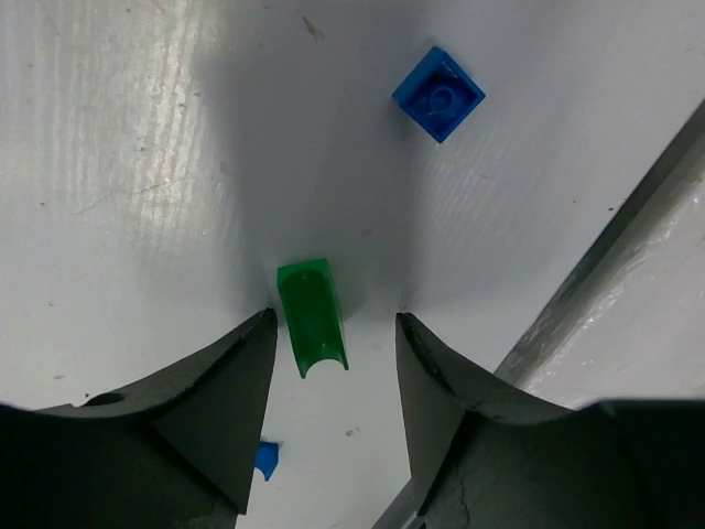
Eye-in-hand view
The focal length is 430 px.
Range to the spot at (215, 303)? approximately 14.6 cm
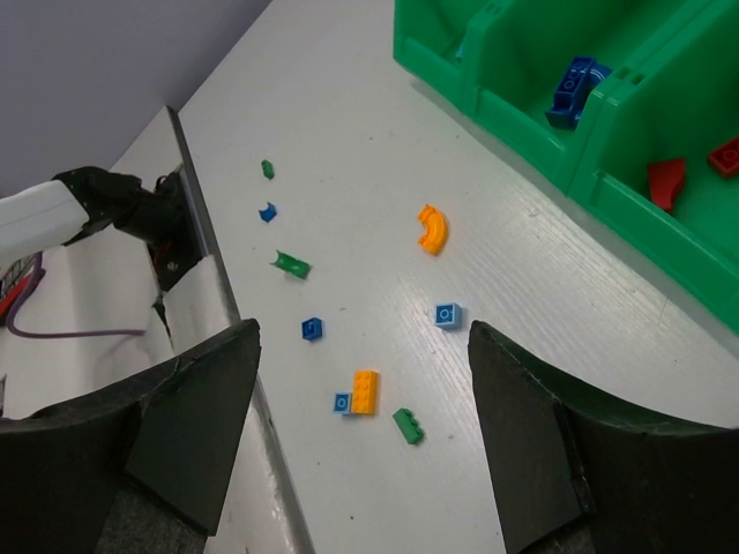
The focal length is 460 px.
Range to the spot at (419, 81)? approximately 44.7 cm
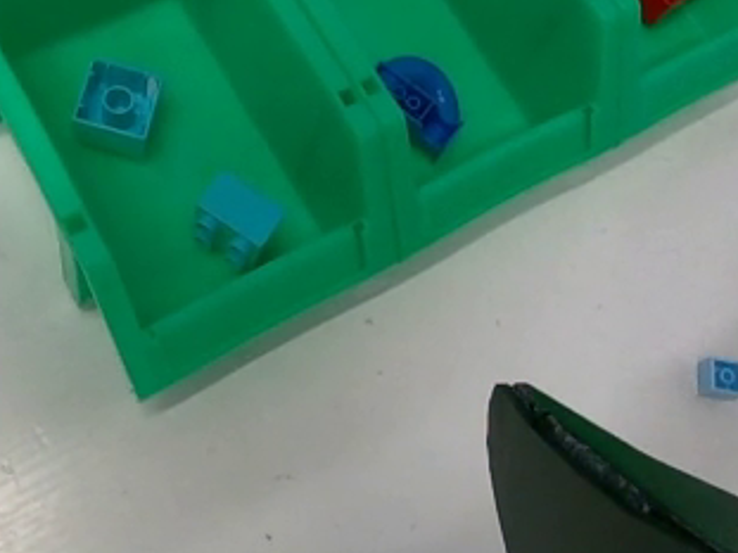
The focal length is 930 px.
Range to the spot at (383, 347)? approximately 40.5 cm
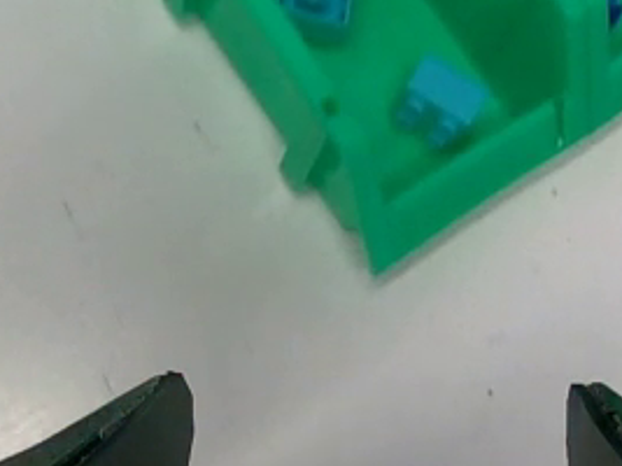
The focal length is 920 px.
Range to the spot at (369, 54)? approximately 42.1 cm
